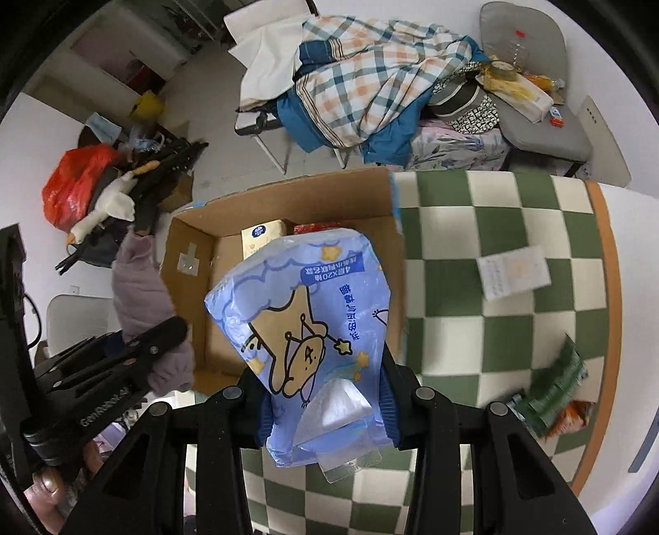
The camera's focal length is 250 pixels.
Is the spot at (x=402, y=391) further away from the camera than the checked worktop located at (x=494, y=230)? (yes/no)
no
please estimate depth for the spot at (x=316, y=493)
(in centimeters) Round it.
around 30 centimetres
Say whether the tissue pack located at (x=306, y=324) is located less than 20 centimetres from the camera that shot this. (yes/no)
yes
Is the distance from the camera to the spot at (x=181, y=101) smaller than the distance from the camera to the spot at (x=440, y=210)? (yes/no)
no
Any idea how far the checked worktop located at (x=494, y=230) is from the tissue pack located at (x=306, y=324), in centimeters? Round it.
around 32 centimetres
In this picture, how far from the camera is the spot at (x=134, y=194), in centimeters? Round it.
around 123 centimetres
